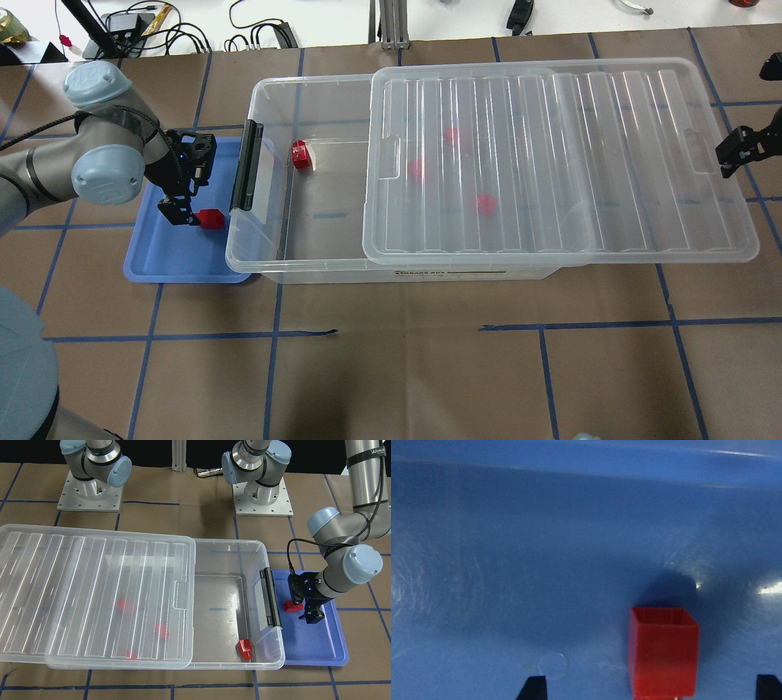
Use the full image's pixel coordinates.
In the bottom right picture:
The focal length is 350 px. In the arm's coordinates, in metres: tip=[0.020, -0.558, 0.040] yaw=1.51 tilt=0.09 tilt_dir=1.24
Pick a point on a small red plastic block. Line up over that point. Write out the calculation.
Small red plastic block: at (663, 663)
Going straight down, the gripper lands at: (649, 670)
Offset right in the image: about 0.007 m
Offset up in the image: about 0.004 m
Image right, in the arm's axes = (cos(yaw), sin(yaw)) = (cos(1.51), sin(1.51)) = (0.061, 0.998)
Image up, in the arm's axes = (-sin(yaw), cos(yaw)) = (-0.998, 0.061)
Move = offset right * image right + offset up * image up = 0.007 * (0.061, 0.998) + 0.004 * (-0.998, 0.061) = (-0.004, 0.007) m
Goal = tip + move = (0.020, -0.558) + (-0.004, 0.007) = (0.016, -0.551) m
Distance to move = sqrt((-0.004)^2 + 0.007^2) = 0.008 m
Lined up before the move (within 0.02 m)? 0.008 < 0.02, so yes
